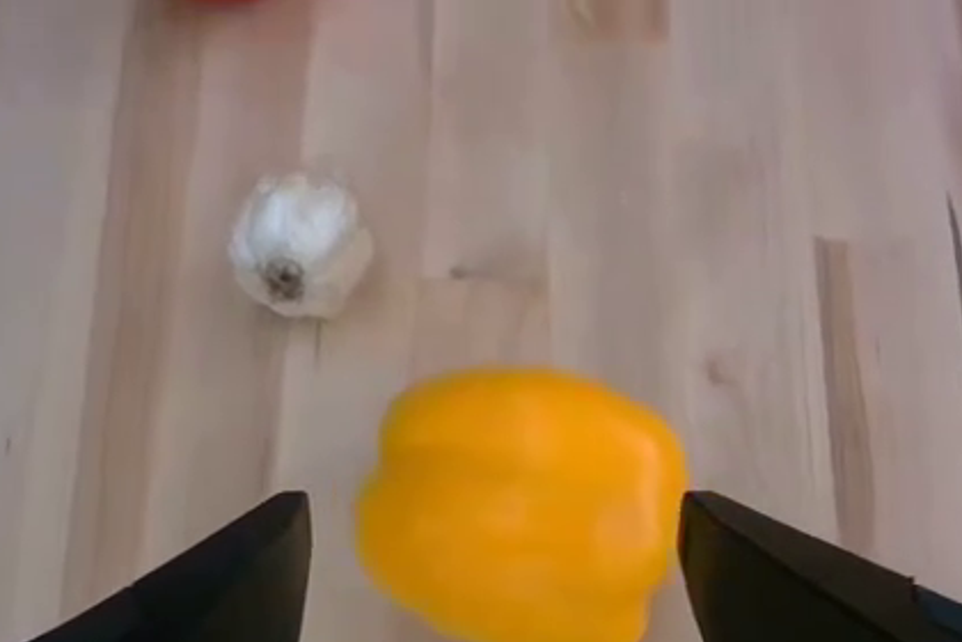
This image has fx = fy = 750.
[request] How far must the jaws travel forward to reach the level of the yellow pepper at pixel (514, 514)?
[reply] Approximately 5.5 centimeters.
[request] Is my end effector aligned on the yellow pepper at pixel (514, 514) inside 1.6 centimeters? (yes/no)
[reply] no
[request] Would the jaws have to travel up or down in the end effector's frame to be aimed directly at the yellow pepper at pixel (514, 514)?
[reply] Down.
